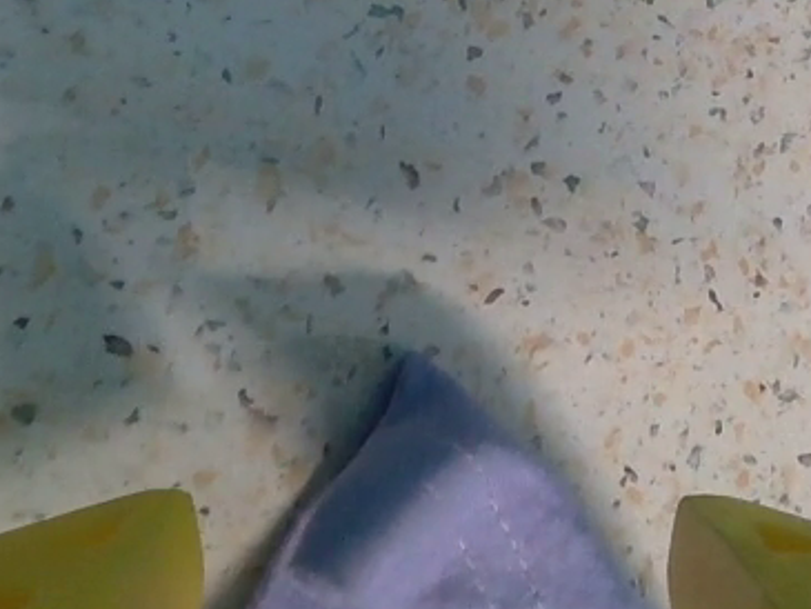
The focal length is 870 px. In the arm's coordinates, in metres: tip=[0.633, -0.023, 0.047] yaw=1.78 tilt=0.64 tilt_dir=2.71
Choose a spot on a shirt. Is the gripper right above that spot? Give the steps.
Shirt: at (456, 587)
Spot straight below the gripper: (374, 490)
Error right in the picture ≈ 0.015 m
Error up in the picture ≈ -0.017 m
Picture right, in the arm's axes = (cos(yaw), sin(yaw)) = (cos(1.78), sin(1.78)) = (-0.208, 0.978)
Picture up, in the arm's axes = (-sin(yaw), cos(yaw)) = (-0.978, -0.208)
Move = error right * picture right + error up * picture up = 0.015 * (-0.208, 0.978) + (-0.017) * (-0.978, -0.208) = (0.014, 0.018) m
Goal = tip + move = (0.633, -0.023) + (0.014, 0.018) = (0.647, -0.005) m
Length of the move = sqrt(0.014^2 + 0.018^2) = 0.023 m
Lined up (within 0.02 m)? 0.023 >= 0.02, so no
